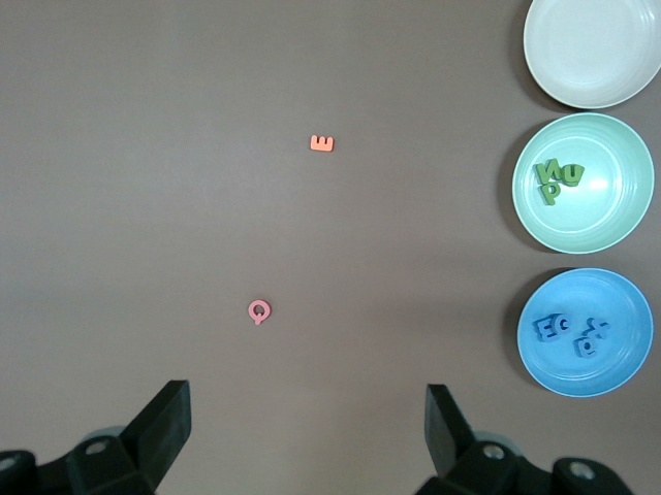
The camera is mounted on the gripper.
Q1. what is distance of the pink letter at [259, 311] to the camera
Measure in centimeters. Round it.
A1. 62 centimeters

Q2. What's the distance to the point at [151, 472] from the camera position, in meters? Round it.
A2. 0.12 meters

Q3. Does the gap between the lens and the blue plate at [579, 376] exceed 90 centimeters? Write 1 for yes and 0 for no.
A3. 0

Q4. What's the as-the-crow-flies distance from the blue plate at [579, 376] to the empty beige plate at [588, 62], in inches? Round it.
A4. 18 inches

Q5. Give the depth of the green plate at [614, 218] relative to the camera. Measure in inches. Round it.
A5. 23 inches

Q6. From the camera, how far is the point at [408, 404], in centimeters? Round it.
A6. 63 centimeters

